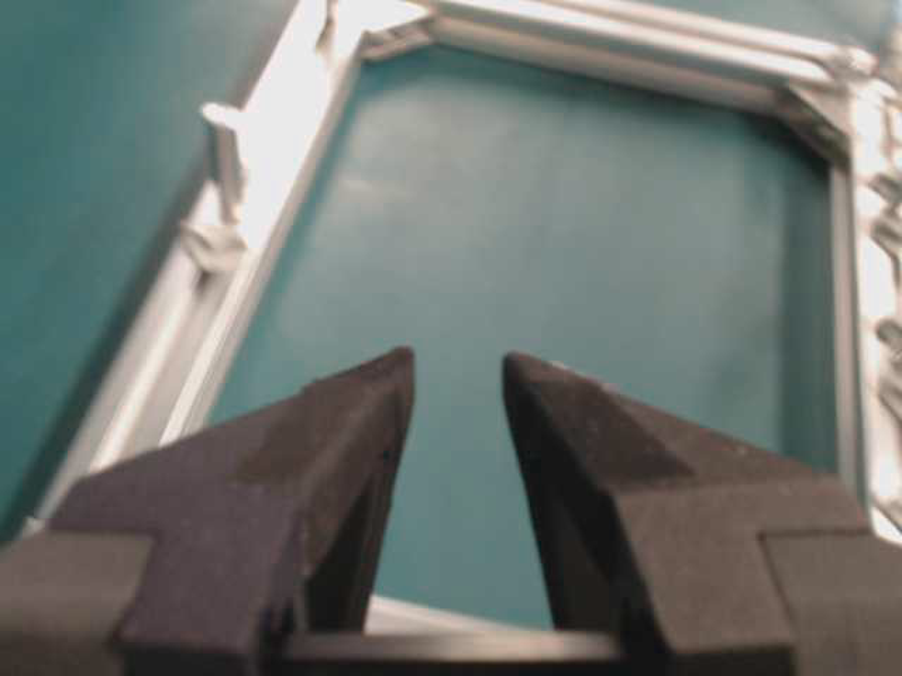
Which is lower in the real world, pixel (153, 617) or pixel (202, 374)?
Pixel (202, 374).

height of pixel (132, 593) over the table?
25.1 cm.

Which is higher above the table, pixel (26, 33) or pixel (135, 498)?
Pixel (135, 498).

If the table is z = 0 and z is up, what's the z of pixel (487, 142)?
0.0 cm.

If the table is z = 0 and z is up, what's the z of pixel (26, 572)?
24.9 cm.

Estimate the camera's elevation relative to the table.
30.9 cm.

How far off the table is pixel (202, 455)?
23.9 cm.

